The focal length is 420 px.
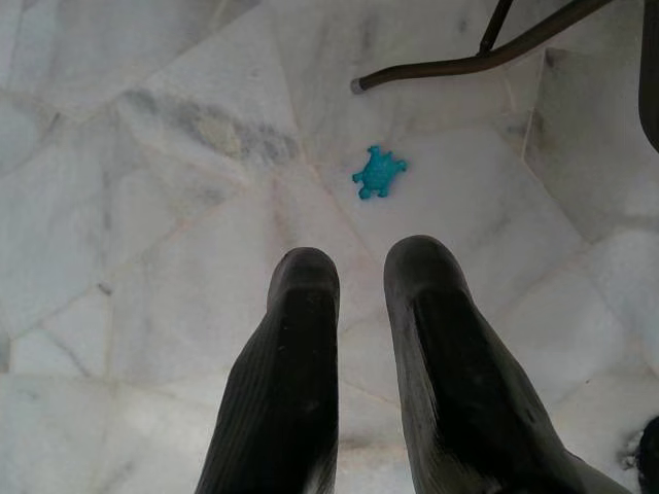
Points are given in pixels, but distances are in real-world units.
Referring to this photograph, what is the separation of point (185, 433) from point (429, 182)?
21.51 inches

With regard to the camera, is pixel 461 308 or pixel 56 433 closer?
pixel 461 308

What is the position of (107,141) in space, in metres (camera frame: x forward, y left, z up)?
(0.792, 0.424, 0.196)

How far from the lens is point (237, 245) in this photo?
2.258 ft

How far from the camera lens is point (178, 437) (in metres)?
0.652

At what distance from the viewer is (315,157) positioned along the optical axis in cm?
69.0

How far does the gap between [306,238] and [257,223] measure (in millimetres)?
86

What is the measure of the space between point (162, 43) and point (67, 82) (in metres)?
0.215

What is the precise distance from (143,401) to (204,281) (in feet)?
0.709

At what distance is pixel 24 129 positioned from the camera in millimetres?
842

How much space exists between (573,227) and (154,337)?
2.207ft

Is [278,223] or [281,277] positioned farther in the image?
[278,223]

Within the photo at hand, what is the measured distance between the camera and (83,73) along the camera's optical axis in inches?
32.97

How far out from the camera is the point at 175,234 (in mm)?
713

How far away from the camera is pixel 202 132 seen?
0.744 metres

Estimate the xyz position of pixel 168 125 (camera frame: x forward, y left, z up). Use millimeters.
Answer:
(764, 298, 219)

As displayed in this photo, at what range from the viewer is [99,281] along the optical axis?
730 mm

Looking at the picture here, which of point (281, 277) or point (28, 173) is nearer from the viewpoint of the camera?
point (281, 277)

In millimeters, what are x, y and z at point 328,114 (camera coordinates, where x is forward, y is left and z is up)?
(701, 3, 218)

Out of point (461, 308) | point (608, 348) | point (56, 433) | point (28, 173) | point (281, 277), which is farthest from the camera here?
point (28, 173)

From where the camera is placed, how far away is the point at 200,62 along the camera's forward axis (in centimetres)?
78.2

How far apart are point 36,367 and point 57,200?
1.008 ft

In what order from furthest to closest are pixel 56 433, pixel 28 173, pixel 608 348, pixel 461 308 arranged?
pixel 28 173 → pixel 56 433 → pixel 608 348 → pixel 461 308
